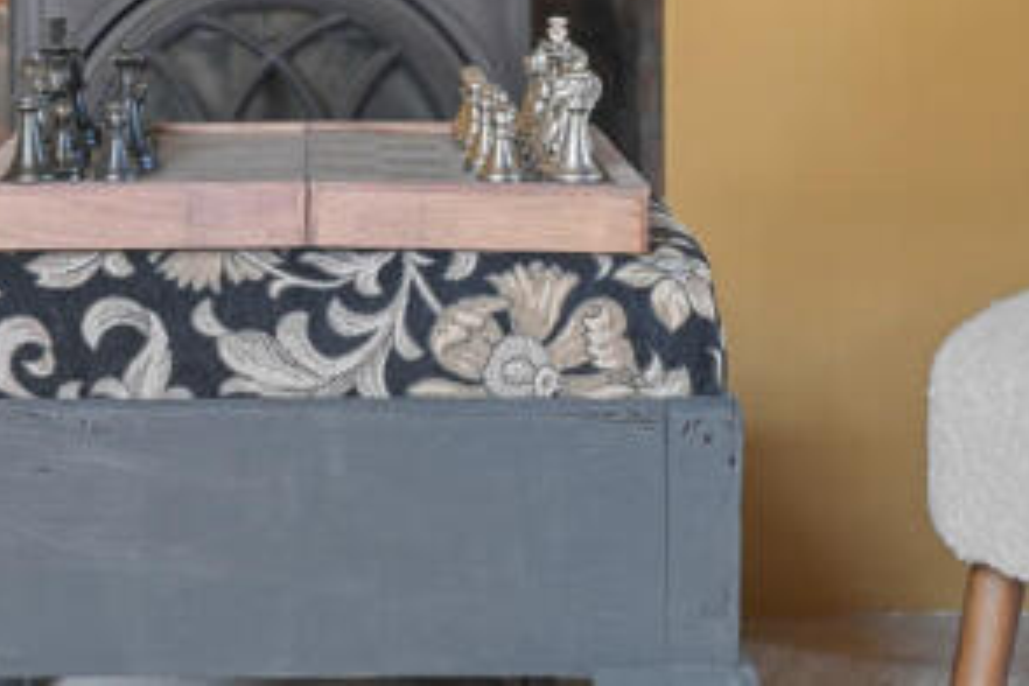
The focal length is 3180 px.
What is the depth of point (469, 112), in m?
2.734
